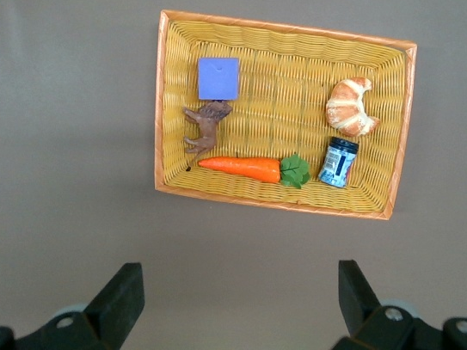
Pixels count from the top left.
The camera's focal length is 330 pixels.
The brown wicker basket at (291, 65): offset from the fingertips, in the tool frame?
right by 6.1 cm, up by 14.7 cm, forward by 42.1 cm

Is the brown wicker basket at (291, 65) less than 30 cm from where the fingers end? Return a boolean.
false

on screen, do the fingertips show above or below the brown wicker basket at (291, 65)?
below

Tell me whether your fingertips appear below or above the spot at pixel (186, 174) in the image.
below

